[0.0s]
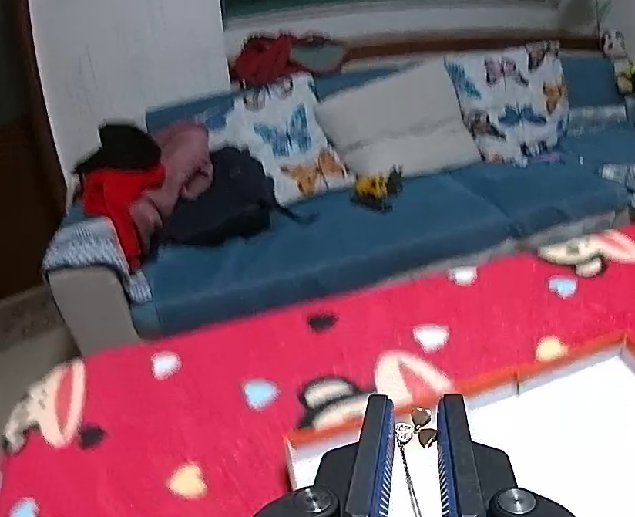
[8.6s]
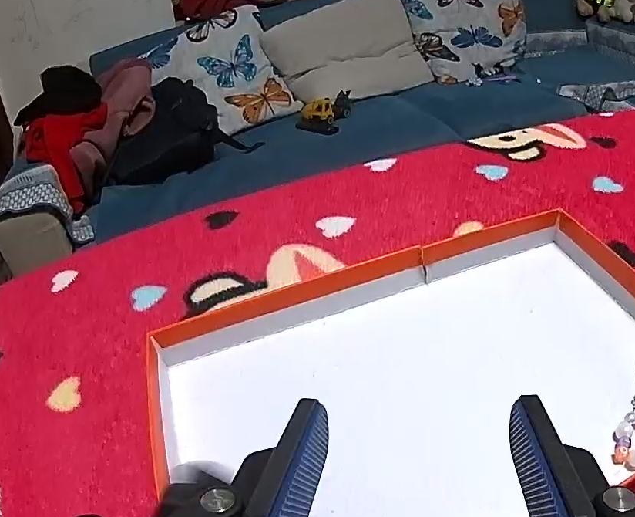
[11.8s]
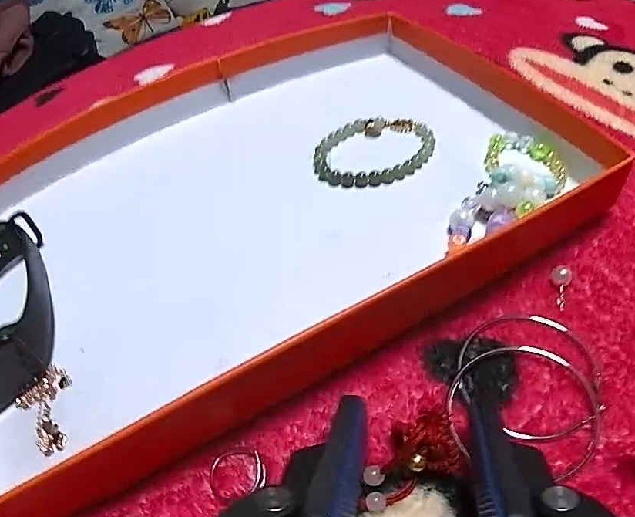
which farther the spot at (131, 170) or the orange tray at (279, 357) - the spot at (131, 170)
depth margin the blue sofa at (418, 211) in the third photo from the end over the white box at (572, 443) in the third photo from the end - 1127 millimeters
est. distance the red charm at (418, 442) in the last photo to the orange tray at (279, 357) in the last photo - 43 millimeters
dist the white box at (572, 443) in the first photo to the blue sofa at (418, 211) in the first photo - 1168 millimeters
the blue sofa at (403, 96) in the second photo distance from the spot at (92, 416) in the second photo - 1552 millimeters
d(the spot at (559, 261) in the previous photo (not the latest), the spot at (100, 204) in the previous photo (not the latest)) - 1216 millimeters
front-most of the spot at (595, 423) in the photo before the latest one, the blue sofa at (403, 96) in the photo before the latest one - the spot at (595, 423) in the photo before the latest one
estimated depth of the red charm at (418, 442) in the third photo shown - 116 millimeters
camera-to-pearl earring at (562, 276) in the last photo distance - 158 millimeters
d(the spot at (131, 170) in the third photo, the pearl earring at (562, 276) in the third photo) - 211 millimeters
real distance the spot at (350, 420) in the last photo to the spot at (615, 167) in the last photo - 140 millimeters
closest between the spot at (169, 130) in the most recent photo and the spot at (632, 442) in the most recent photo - the spot at (632, 442) in the most recent photo
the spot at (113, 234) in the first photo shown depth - 1221 millimeters
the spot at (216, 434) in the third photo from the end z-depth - 372 millimeters
